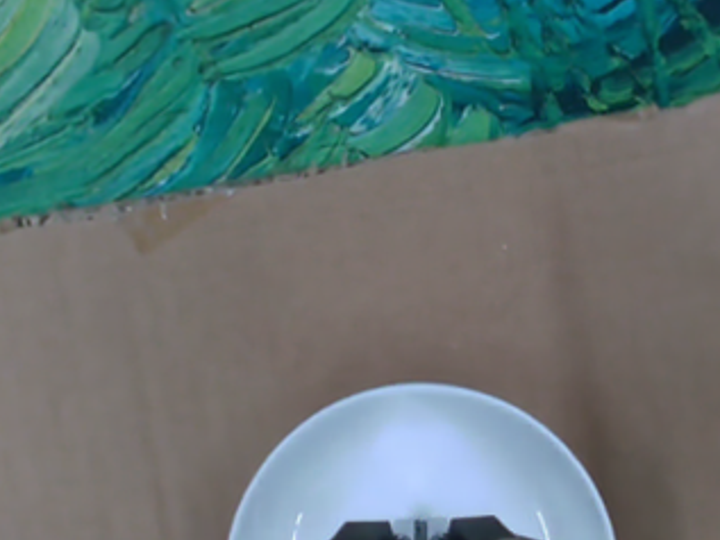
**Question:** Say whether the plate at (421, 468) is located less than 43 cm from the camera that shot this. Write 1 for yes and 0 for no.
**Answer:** 1

